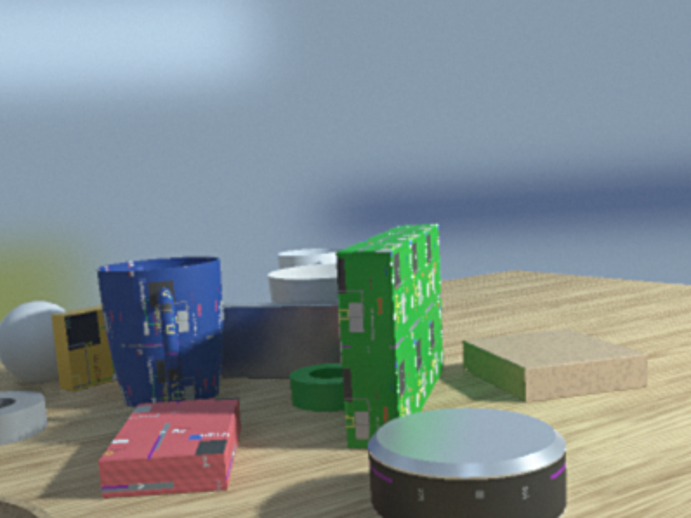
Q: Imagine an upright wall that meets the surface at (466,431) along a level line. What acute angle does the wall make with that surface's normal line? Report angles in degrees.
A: 0
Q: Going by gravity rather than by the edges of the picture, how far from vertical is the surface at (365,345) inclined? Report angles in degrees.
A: 0
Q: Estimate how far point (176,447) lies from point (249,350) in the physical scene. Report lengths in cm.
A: 22.2
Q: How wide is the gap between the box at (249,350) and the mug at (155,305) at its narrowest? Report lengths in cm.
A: 1.1
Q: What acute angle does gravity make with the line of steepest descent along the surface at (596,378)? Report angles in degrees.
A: 0
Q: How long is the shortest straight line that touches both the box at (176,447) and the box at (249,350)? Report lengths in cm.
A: 12.2
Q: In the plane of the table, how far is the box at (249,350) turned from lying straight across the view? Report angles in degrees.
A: 15
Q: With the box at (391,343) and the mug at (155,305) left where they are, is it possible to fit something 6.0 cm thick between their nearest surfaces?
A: Yes.
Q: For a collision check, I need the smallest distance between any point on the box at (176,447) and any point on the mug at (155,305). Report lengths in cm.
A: 2.6
